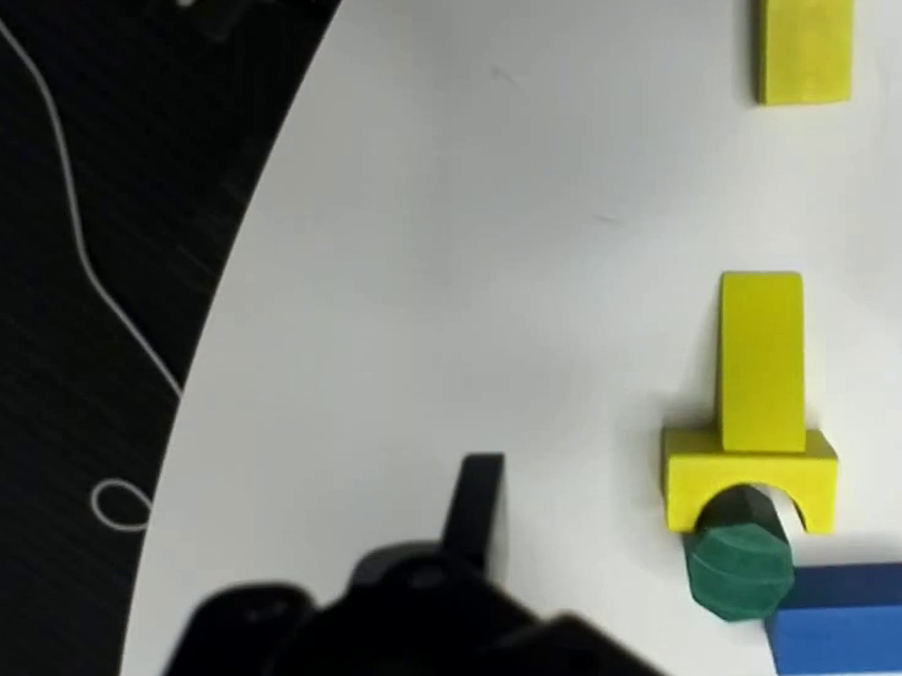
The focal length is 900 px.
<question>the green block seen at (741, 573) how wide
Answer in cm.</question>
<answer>approximately 3.7 centimetres</answer>
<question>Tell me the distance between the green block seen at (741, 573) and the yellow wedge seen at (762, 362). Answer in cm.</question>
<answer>approximately 7.7 centimetres</answer>
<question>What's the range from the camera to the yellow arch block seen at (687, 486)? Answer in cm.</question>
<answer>approximately 33.1 centimetres</answer>
